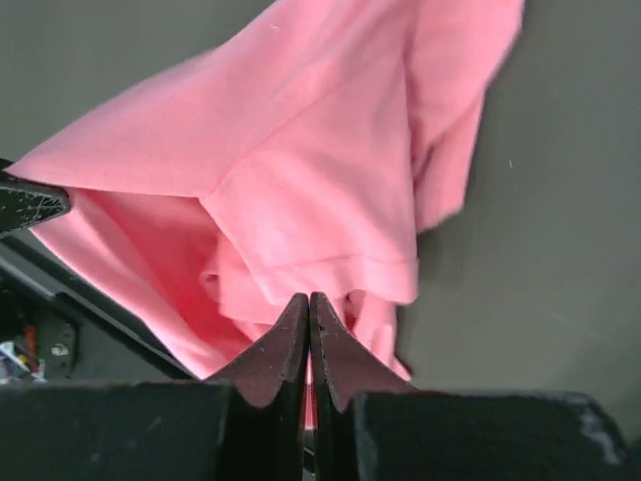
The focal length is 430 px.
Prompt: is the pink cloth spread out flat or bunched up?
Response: bunched up and folded over

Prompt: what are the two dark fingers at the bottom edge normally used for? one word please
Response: gripping

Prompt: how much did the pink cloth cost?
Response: can't tell its price from the photo.

Prompt: From where the camera is, is the surface at (54,331) the more distant one compared to the surface at (590,78)?
Response: Yes

Prompt: distance from camera to the hem located at (377,276)?
Response: 25.9 cm

Prompt: I'm wondering how far the surface at (54,331) is from the hem located at (377,276).
Response: 38.6 cm

Prompt: How far does the surface at (576,256) lie from the point of view of this shot?
Response: 24.6 cm

